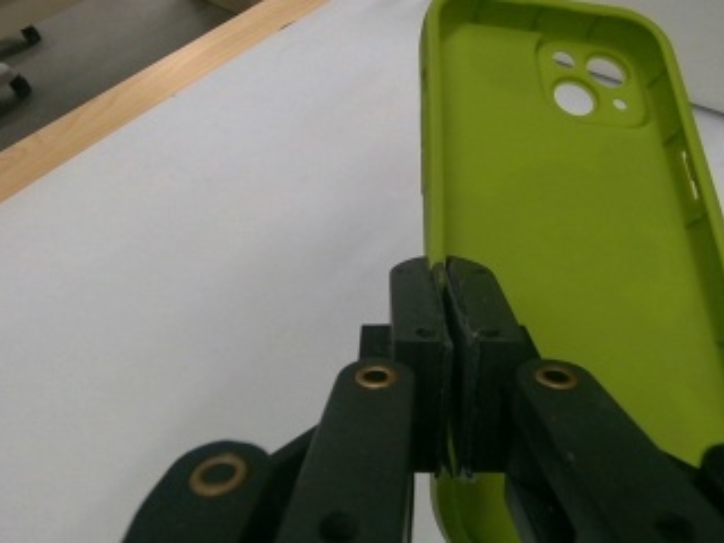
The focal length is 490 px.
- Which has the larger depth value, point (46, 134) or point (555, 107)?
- point (46, 134)
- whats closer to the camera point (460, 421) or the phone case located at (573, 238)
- point (460, 421)
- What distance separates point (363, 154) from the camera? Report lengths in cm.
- roughly 32.8 centimetres
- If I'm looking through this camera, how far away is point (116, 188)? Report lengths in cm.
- roughly 34.3 centimetres
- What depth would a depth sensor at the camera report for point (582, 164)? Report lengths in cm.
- roughly 11.9 centimetres
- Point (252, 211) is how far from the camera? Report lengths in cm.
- roughly 31.2 centimetres
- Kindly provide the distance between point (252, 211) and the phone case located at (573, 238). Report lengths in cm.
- roughly 23.7 centimetres
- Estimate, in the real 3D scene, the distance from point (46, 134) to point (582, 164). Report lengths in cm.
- roughly 45.8 centimetres
